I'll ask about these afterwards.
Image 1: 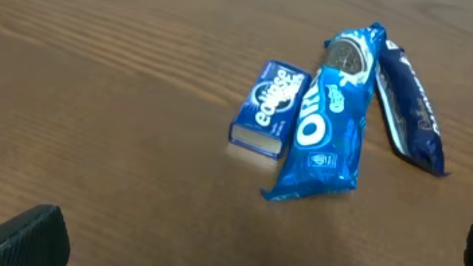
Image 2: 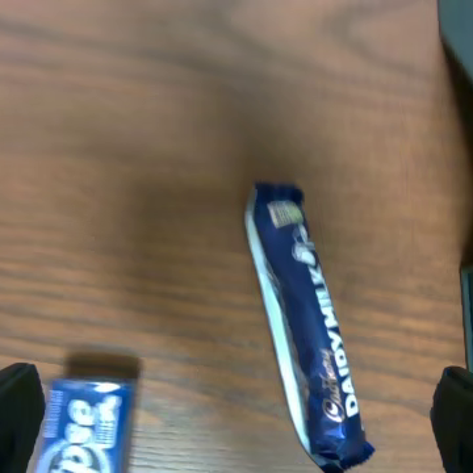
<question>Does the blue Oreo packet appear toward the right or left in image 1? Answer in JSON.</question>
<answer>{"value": "right"}</answer>
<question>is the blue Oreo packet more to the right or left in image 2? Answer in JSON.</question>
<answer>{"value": "left"}</answer>
